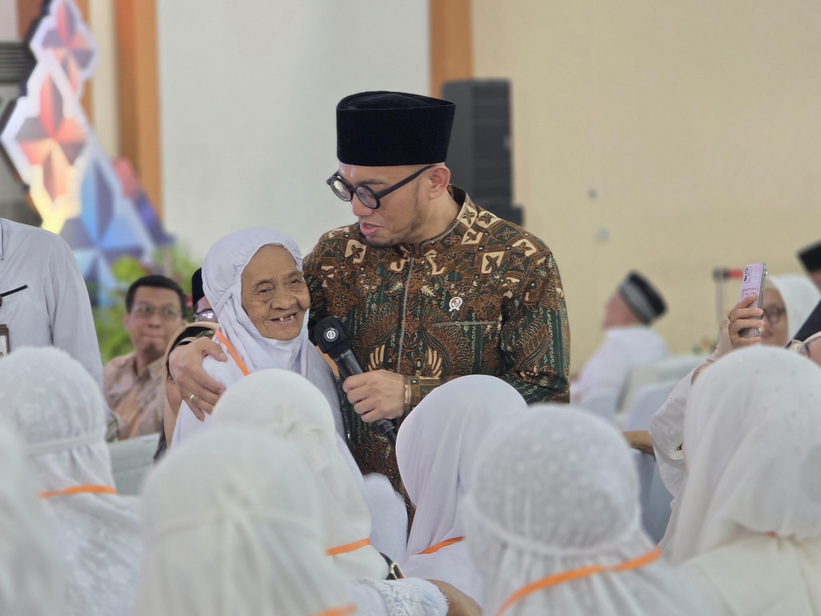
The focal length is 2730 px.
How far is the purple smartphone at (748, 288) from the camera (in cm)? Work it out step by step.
Edges: (755, 263), (747, 338)
True size across the line of sight ≈ 15.0 cm
Size in pixels = √((755 − 747)² + (338 − 263)²) = 75 px
Distance from the camera = focal length × true size / size in pixels = 2730 × 15.0 / 75 = 546.0 cm
